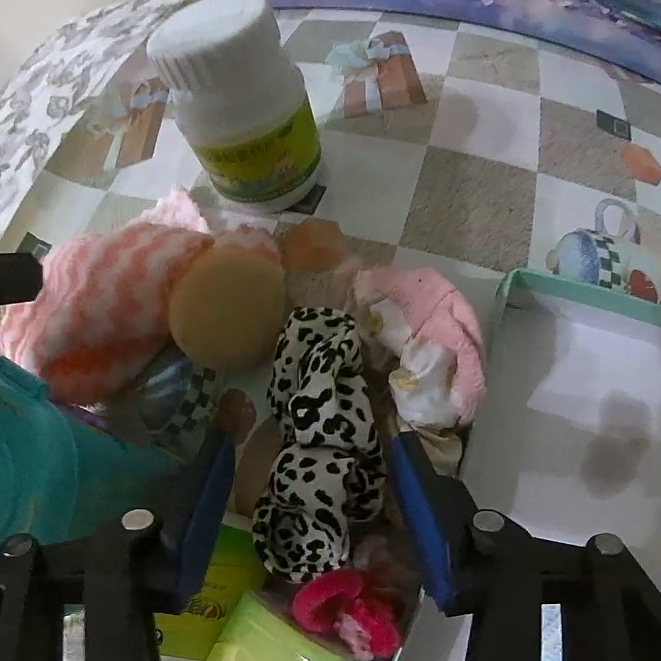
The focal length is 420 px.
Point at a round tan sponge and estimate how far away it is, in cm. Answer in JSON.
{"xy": [229, 305], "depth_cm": 15.8}
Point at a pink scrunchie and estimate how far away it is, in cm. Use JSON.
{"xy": [349, 607], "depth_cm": 11.0}
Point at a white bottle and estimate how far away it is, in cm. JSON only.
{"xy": [243, 99], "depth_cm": 14.0}
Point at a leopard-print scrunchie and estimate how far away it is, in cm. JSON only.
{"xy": [322, 436], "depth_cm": 11.7}
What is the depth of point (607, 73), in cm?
20.3
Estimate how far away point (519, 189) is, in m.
0.186
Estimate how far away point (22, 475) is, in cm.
9.2
